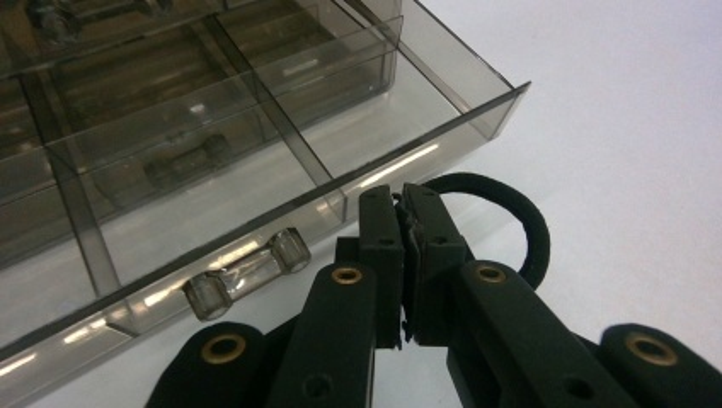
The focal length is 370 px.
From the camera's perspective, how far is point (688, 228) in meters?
0.175

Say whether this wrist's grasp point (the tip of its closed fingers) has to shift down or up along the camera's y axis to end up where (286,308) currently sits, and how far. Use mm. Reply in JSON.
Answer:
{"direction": "down", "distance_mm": 34}

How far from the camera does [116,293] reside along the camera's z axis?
0.285 ft

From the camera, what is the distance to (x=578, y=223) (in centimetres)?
17.3

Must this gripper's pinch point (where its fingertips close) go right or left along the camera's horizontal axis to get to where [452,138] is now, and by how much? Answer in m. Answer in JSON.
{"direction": "right", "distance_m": 0.022}

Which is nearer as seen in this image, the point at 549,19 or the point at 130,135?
the point at 130,135

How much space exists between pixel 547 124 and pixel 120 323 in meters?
0.216

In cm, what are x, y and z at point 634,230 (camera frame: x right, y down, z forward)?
(12.8, 1.2, 17.2)

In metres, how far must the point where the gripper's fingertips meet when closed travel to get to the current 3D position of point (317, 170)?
0.034

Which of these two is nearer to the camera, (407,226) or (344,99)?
(407,226)

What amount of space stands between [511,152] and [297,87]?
0.378ft

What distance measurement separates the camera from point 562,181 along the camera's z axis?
18.7 centimetres

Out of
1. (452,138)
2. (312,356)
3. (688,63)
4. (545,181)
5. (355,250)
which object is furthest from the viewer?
(688,63)

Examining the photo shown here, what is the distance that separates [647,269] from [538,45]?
162 millimetres

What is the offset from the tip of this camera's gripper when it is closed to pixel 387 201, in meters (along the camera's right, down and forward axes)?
(-0.003, -0.008, -0.015)

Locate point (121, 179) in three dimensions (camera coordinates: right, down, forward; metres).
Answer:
(-0.096, -0.010, 0.147)

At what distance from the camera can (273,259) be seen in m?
0.108

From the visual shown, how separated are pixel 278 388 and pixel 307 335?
1.0 cm

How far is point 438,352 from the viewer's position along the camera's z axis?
0.140 meters

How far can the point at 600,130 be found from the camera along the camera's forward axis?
0.207m

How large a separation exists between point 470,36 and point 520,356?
246 mm

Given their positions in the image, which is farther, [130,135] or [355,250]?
[130,135]

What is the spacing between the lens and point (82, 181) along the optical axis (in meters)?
0.134

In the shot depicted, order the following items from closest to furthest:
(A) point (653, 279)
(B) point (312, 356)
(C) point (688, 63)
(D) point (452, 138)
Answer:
(B) point (312, 356) < (D) point (452, 138) < (A) point (653, 279) < (C) point (688, 63)

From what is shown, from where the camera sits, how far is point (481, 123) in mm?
133

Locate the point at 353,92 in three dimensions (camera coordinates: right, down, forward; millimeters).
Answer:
(-4, -59, 194)

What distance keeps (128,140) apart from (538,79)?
224 mm
